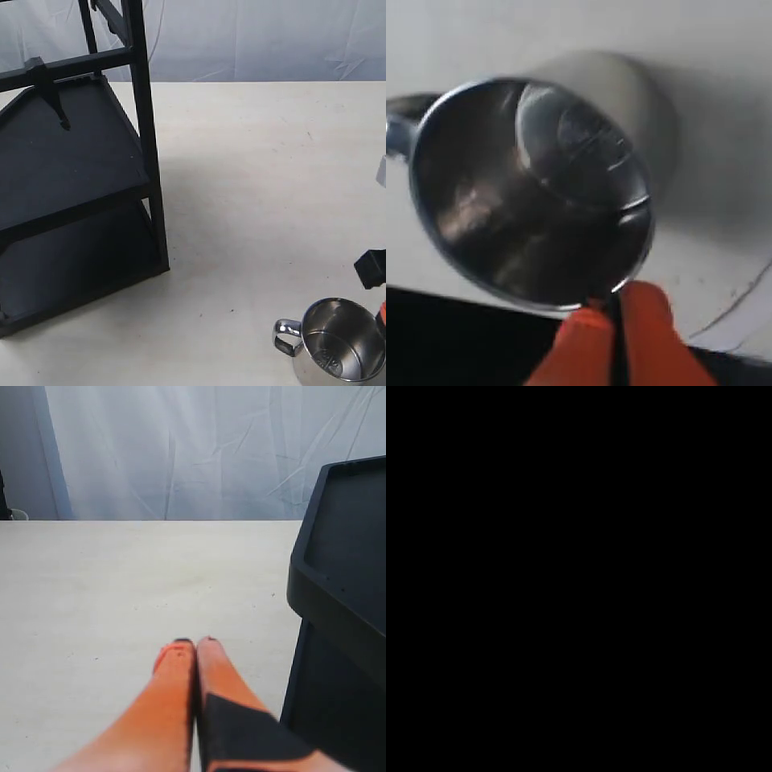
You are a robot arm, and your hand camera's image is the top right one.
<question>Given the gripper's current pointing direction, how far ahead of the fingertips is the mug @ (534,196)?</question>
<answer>Approximately 0.130 m.</answer>
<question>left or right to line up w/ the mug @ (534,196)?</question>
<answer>Left.</answer>
